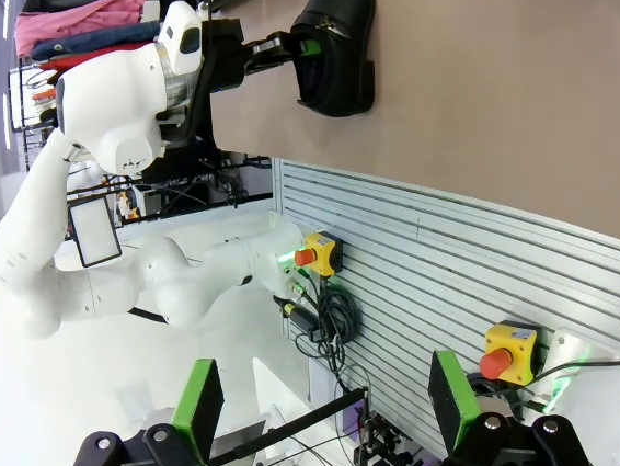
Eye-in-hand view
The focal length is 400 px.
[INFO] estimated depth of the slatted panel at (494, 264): 57.5 cm.
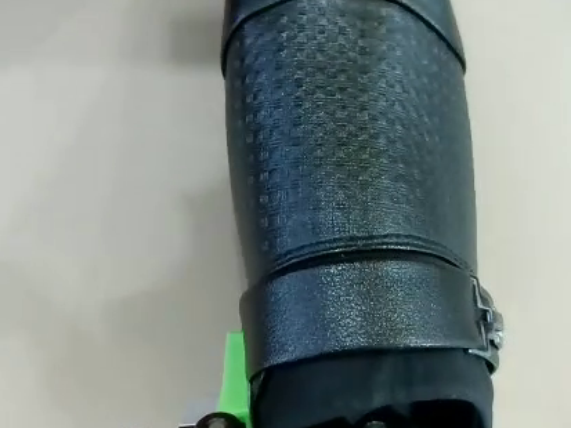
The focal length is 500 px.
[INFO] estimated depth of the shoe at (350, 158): 12.1 cm.
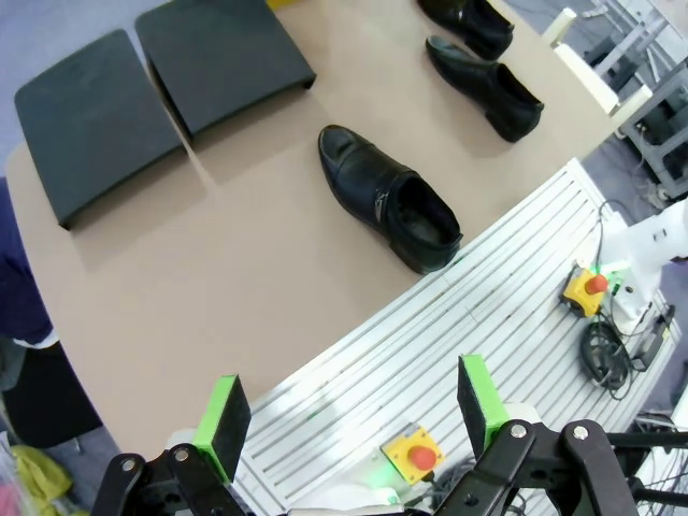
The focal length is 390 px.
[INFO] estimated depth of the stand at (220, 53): 51.4 cm.
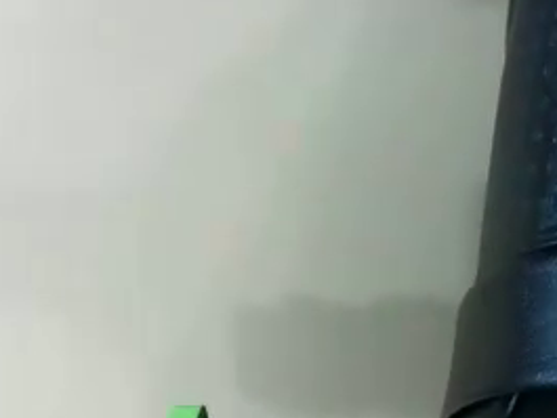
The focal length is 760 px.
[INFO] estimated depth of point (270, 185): 19.6 cm.
